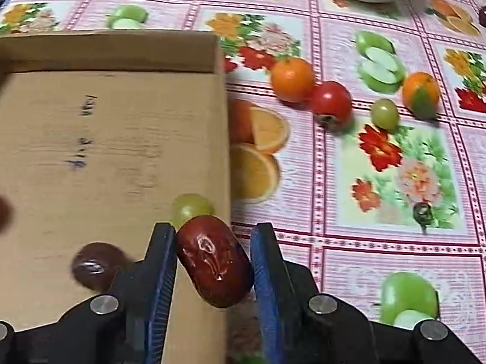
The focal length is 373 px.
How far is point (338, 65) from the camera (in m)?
0.310
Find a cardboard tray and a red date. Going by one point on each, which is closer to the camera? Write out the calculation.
Cardboard tray: pixel (105, 117), depth ~ 26.5 cm
Red date: pixel (214, 269), depth ~ 10.8 cm
Compare the depths: 10.8 < 26.5
Answer: red date
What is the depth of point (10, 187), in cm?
22.4
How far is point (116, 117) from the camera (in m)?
0.265
